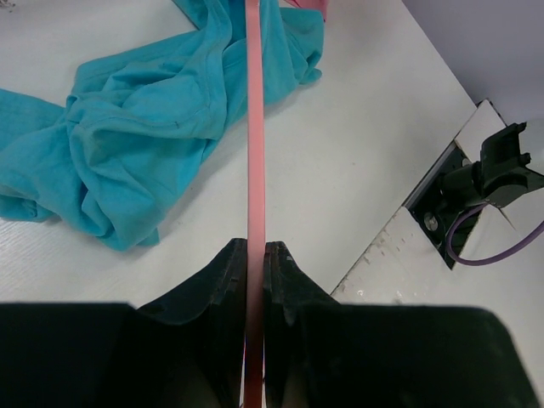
Query: What's the z-distance of the point at x=525, y=53 from the camera in cm? Tell me briefly.
Result: The camera is 60.1 cm from the point at x=525, y=53.
Query: Tell me which of the point at x=76, y=348 and the point at x=476, y=144 is more distant from the lens. Tell me briefly.
Result: My answer is the point at x=476, y=144.
Query: Can you see whether the point at x=446, y=86 or the point at x=295, y=14 is farther from the camera? Tell me briefly.
Result: It would be the point at x=446, y=86.
Query: What distance is the point at x=313, y=63 from the camera at in cm? Tell me briefly.
Result: Estimated at 42.0 cm.
